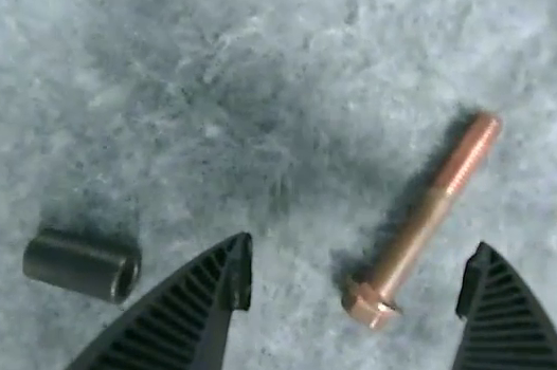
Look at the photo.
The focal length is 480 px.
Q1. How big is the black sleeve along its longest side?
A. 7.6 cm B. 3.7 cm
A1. B

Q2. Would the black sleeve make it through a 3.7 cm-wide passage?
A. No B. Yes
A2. B

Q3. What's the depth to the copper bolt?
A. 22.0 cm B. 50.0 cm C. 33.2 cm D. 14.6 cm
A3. D

